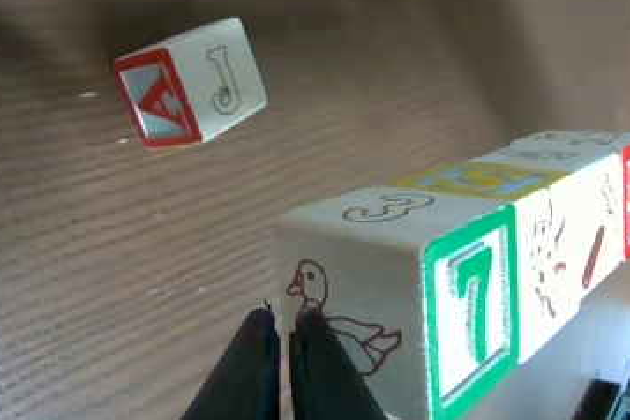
The estimated width of the hammer picture cube @ <191, 85> is 4.1 centimeters.
In this image, the depth of the hammer picture cube @ <191, 85> is roughly 16.1 centimeters.
